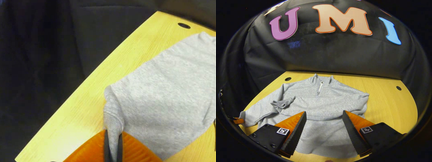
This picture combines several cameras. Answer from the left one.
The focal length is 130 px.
Depth reading at the table @ (67, 125) (centimeters)? 15.9
Is the distance from the camera to the point at (26, 74) greater than the distance to the point at (15, 63)? Yes.
Between the point at (105, 79) and the point at (194, 39), what's the distance (centimeters)? 29.5
